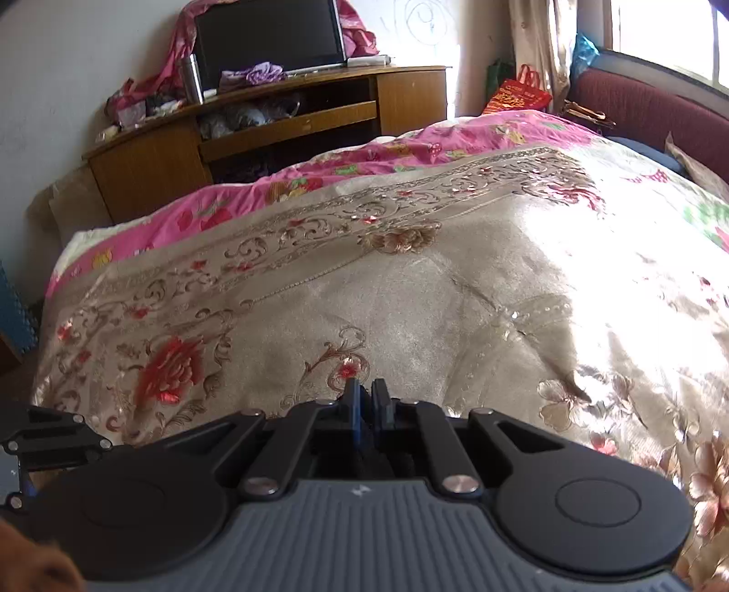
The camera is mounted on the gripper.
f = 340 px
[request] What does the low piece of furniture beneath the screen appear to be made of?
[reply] Wood or a wood-like material
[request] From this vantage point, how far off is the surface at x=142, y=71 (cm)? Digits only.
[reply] 94.3
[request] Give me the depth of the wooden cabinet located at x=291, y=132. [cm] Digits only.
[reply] 101.8
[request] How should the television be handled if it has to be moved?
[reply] It should be held firmly by its outer frame with both sides supported, without pressing on the screen.
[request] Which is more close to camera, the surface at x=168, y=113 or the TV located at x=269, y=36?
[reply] surface at x=168, y=113
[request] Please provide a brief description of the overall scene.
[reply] The photo shows a sunlit indoor room in which a large patterned cover with flowers and scrolls fills much of the view. Behind it stands a low cabinet with a screen on top, and bags and a window are visible towards the right. Dark gripper parts occupy the bottom of the view.
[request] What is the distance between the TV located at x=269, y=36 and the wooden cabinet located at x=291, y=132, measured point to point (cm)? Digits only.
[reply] 55.9
